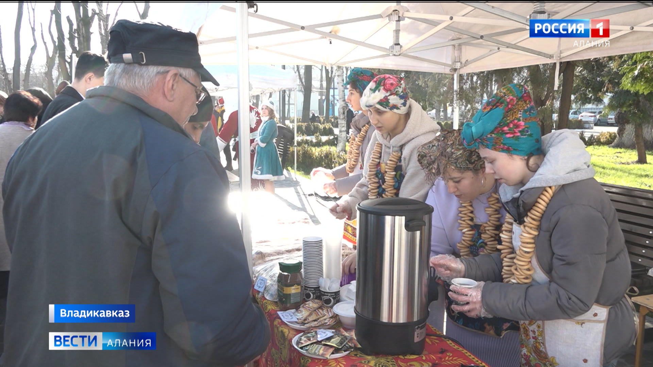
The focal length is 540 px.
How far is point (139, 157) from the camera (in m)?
1.169
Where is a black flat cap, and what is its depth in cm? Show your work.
Pixel: (155, 46)
Edge pixels: (110, 34), (219, 84)
Span in pixels = sqrt((219 - 110)**2 + (84 - 34)**2) = 120 px
Actual span ~ 28.9 cm
Depth = focal length * actual span / span in pixels = 540 * 28.9 / 120 = 130.1 cm
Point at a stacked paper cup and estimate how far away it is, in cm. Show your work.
Pixel: (312, 266)
Edge pixels: (311, 299), (313, 237)
Span in pixels = sqrt((313 - 311)**2 + (299 - 237)**2) = 62 px
Actual span ~ 21.8 cm
Depth = focal length * actual span / span in pixels = 540 * 21.8 / 62 = 189.9 cm
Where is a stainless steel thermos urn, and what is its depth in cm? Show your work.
Pixel: (392, 275)
Edge pixels: (391, 354), (395, 197)
Span in pixels = sqrt((395 - 391)**2 + (354 - 197)**2) = 157 px
Actual span ~ 43.3 cm
Depth = focal length * actual span / span in pixels = 540 * 43.3 / 157 = 148.9 cm
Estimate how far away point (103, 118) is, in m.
1.202
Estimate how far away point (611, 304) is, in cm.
159.5
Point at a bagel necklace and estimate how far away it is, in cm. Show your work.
Pixel: (527, 241)
Edge pixels: (507, 281), (545, 187)
Span in pixels = sqrt((545 - 507)**2 + (281 - 187)**2) = 101 px
Actual span ~ 30.7 cm
Depth = focal length * actual span / span in pixels = 540 * 30.7 / 101 = 164.1 cm
